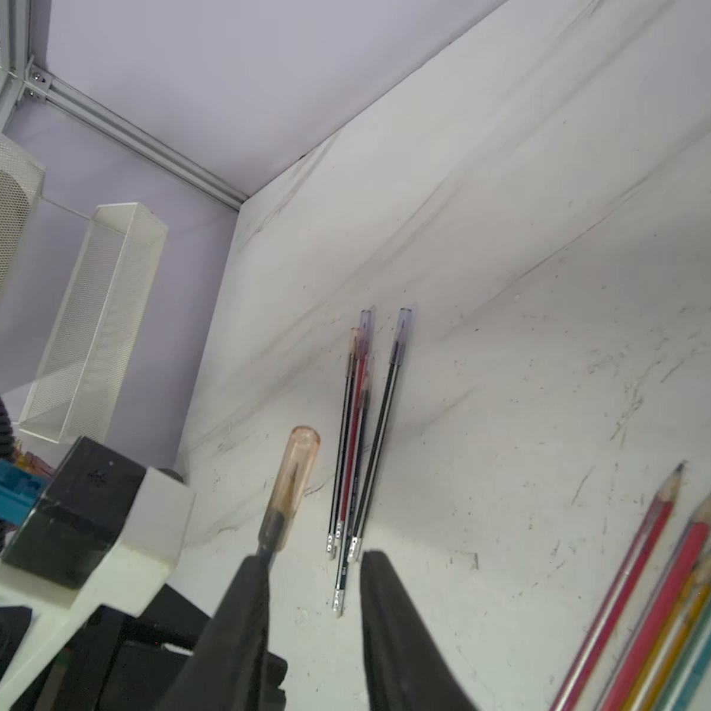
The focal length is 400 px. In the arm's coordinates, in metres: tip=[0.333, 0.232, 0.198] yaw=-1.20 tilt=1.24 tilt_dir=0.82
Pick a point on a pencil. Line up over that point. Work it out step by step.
Pencil: pixel (662, 505)
Spot straight below the gripper: (609, 597)
Gap right in the image ≈ 0.033 m
Gap up in the image ≈ 0.033 m
Image right, in the arm's axes = (cos(yaw), sin(yaw)) = (cos(-1.20), sin(-1.20)) = (0.362, -0.932)
Image up, in the arm's axes = (-sin(yaw), cos(yaw)) = (0.932, 0.362)
Move = gap right · image right + gap up · image up = 0.033 · (0.362, -0.932) + 0.033 · (0.932, 0.362) = (0.043, -0.019) m
New position = tip + move = (0.333, 0.232) + (0.043, -0.019) = (0.376, 0.213) m
Length of the move = √(0.043² + (-0.019)²) = 0.047 m
Already lined up (within 0.02 m)? 0.047 ≥ 0.02, so no
